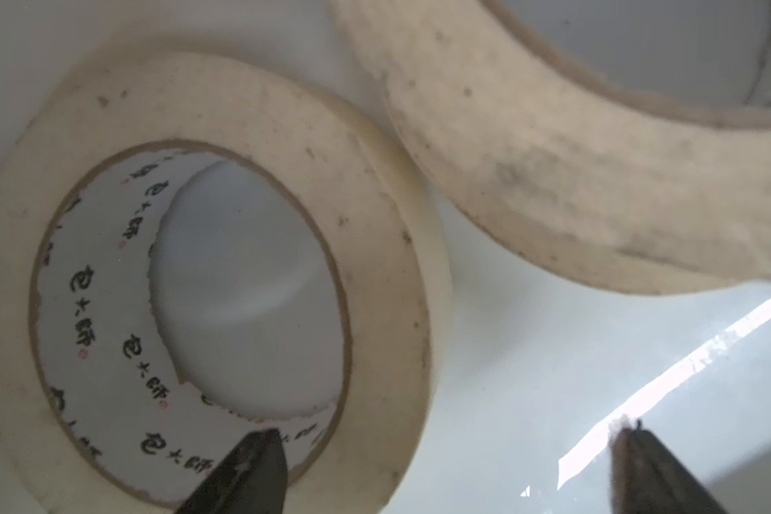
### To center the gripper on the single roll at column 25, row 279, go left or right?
Left

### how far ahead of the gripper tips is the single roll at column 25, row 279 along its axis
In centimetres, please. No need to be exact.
3 cm

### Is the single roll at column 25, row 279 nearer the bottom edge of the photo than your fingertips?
No

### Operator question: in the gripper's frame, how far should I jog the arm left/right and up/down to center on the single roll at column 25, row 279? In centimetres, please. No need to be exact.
Left 10 cm / up 2 cm

